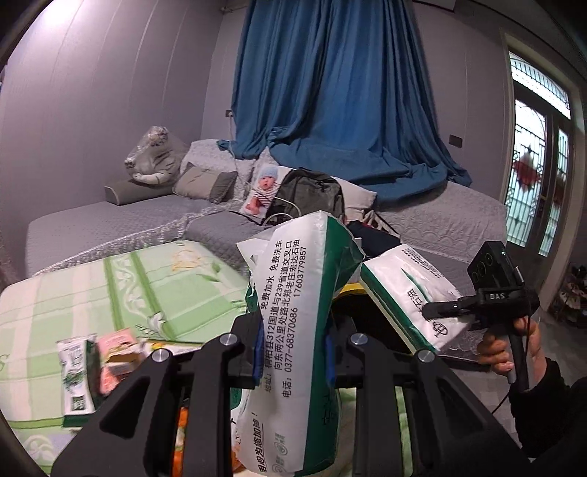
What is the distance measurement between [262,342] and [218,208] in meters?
1.459

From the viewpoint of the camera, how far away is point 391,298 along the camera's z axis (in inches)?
10.05

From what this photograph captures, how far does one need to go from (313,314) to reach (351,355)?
23 millimetres

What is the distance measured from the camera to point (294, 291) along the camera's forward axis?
0.303 ft

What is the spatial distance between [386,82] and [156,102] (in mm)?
1963

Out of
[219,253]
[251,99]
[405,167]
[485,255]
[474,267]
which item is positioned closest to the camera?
[485,255]

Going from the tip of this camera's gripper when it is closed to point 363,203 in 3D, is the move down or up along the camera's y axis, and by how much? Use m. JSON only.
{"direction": "up", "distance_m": 0.239}

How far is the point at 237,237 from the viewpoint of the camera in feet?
3.451

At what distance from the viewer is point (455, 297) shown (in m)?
0.212

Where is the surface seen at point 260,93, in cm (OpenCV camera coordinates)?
(-29.0, -125.6, 166.0)

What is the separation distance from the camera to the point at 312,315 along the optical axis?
0.279 ft

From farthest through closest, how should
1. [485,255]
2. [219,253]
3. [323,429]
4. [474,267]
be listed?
[219,253] → [474,267] → [485,255] → [323,429]

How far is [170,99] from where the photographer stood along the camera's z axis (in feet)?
5.342

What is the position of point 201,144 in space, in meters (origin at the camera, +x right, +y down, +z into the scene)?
(-0.868, -0.880, 1.865)

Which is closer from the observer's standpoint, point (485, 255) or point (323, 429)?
point (323, 429)

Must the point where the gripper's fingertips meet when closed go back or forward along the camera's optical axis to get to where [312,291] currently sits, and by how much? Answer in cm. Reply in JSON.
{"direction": "back", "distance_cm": 4.0}

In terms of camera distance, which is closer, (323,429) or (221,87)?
(323,429)

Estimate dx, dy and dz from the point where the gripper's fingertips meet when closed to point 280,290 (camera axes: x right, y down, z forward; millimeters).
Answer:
(-6, -12, -35)

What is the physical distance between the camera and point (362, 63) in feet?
4.318

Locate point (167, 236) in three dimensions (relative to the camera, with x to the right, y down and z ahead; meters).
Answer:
(-0.666, -0.009, 1.060)

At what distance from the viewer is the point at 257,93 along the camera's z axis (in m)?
1.667

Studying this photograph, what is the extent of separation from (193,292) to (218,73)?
246.8 cm

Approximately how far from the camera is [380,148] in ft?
4.799

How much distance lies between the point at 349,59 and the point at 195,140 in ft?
5.756

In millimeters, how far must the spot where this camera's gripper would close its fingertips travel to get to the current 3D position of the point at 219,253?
1013

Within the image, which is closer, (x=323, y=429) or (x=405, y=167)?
(x=323, y=429)

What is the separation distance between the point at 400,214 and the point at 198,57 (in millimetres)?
2478
